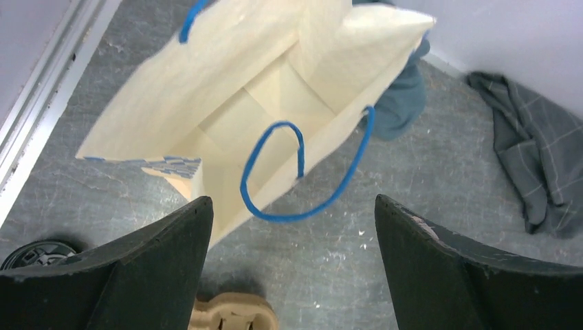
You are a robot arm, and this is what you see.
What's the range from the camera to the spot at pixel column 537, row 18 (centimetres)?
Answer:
43.7 cm
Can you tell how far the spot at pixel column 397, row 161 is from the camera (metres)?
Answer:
0.546 m
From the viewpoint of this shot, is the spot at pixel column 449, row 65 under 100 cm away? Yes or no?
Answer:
Yes
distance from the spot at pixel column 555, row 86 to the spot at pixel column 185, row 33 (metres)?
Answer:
0.659 m
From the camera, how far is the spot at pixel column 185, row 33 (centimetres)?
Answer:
20.7 cm
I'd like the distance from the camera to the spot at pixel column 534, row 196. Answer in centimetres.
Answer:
57.7 cm
